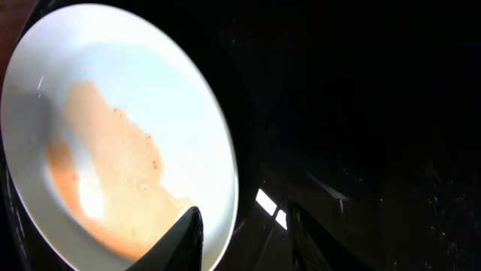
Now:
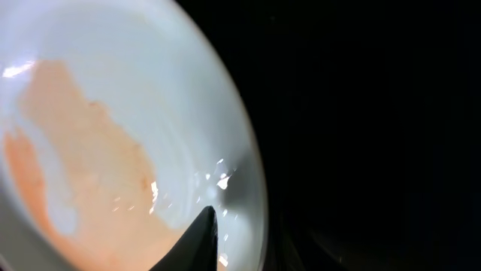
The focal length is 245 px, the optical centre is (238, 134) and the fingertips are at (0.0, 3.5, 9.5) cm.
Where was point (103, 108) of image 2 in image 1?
[122, 111]
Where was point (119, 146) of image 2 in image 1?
[135, 141]
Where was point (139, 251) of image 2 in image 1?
[152, 222]
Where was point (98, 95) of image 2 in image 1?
[119, 102]
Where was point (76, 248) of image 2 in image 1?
[103, 226]
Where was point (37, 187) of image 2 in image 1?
[72, 180]
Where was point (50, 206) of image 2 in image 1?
[83, 195]
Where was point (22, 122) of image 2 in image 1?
[60, 130]
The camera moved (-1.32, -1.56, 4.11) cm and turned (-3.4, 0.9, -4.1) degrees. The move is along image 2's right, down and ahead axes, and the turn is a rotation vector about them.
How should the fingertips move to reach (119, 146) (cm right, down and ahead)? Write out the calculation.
Match in image 1: (135, 141)
Lens distortion: small
With the camera's turn undone = (135, 141) rotated by (3.4, -0.9, 4.1) degrees = (131, 119)
Disparity in y = 119 - 146 = -27 px
Pixels from centre = 119 - 134 = -15 px
Depth = (focal length · move down - pixels from centre · move ahead) / disparity = (245 · (-1.56) - (-15) · 4.11) / (-27) = (-382.2 - (-61.65)) / (-27) = -320.55 / (-27) = 11.9 cm
Right of the camera = (x - centre x) · depth / focal length = (119 - 238) · 11.9 / 245 = -5.8 cm
Down from the camera = (y - centre y) · depth / focal length = (146 - 134) · 11.9 / 245 = 0.6 cm
Offset = (right, down, depth) - fingertips = (-5.8, 0.6, 11.9) - (0.0, 3.5, 9.5) = (-5.8, -2.9, 2.4) cm
Between the fingers? no
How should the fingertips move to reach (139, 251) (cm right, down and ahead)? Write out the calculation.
Match in image 1: (152, 222)
Lens distortion: small
With the camera's turn undone = (152, 222) rotated by (3.4, -0.9, 4.1) degrees = (144, 200)
Disparity in y = 200 - 251 = -51 px
Pixels from centre = 200 - 134 = 66 px
Depth = (focal length · move down - pixels from centre · move ahead) / disparity = (245 · (-1.56) - 66 · 4.11) / (-51) = (-382.2 - 271.26) / (-51) = -653.46 / (-51) = 12.8 cm
Right of the camera = (x - centre x) · depth / focal length = (139 - 238) · 12.8 / 245 = -5.2 cm
Down from the camera = (y - centre y) · depth / focal length = (251 - 134) · 12.8 / 245 = 6.1 cm
Offset = (right, down, depth) - fingertips = (-5.2, 6.1, 12.8) - (0.0, 3.5, 9.5) = (-5.2, 2.6, 3.3) cm
Between the fingers? no
